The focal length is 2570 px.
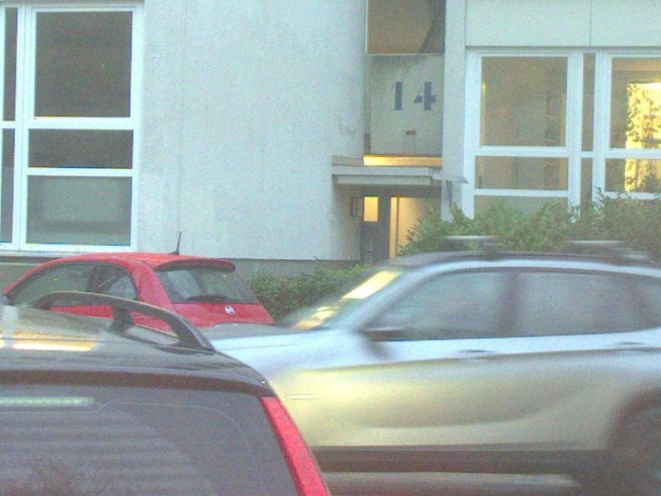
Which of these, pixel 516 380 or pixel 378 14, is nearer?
pixel 516 380

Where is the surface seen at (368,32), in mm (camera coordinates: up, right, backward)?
(2968, 516, -35779)

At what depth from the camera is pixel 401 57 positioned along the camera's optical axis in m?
36.6

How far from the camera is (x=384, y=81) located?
36588 mm

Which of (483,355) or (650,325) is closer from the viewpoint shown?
(483,355)

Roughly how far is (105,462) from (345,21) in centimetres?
3005

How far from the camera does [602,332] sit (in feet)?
51.2

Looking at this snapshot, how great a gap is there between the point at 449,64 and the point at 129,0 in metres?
7.94

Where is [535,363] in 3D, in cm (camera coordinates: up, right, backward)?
(-68, 121, -1529)

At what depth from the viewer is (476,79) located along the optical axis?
3542cm

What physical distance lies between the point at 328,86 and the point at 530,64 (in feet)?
15.1

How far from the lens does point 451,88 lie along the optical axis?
36.4 metres

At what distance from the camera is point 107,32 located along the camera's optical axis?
3487 centimetres

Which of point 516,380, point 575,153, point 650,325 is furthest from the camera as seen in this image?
point 575,153

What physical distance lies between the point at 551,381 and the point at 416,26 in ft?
84.1

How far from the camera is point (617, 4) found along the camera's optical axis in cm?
3482

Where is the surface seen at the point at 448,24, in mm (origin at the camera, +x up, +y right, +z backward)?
(3478, 1841, -40436)

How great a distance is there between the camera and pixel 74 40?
36673mm

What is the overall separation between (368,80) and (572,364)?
2072 centimetres

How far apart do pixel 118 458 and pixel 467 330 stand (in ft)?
33.5

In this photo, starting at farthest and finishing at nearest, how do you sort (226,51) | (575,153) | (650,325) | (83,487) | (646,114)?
(646,114)
(575,153)
(226,51)
(650,325)
(83,487)

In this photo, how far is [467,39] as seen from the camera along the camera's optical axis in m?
35.4

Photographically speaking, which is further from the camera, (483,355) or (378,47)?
(378,47)
